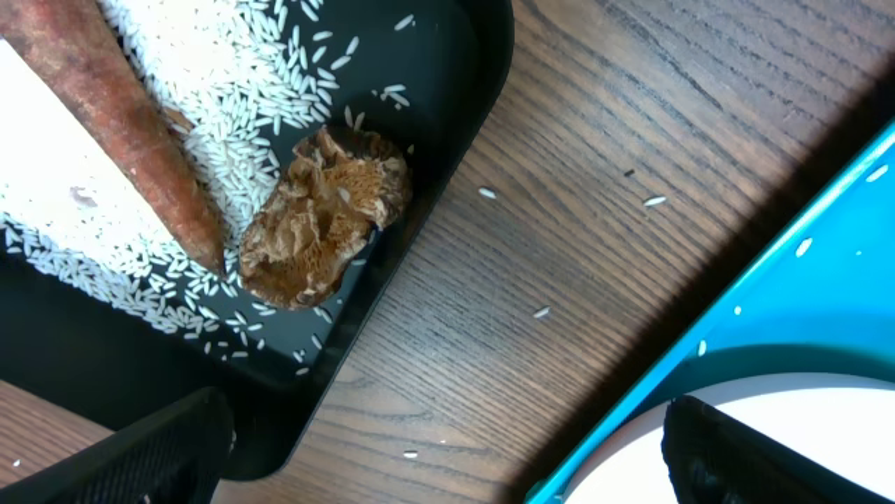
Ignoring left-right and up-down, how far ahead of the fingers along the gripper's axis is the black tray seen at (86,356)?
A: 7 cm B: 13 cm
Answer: A
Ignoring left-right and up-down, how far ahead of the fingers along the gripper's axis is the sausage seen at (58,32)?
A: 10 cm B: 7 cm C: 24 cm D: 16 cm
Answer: B
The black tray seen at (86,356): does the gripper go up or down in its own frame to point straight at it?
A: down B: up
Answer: A
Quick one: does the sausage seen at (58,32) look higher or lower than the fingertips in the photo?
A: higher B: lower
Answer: A
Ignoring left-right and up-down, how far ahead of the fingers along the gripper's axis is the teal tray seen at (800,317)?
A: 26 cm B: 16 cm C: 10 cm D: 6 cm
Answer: D
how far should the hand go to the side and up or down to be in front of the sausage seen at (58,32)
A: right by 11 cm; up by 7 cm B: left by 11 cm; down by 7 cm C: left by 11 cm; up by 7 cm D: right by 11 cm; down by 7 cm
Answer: C
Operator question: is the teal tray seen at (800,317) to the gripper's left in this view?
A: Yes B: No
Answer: B
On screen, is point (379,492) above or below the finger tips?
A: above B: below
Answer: B
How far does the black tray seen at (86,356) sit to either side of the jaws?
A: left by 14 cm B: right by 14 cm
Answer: A
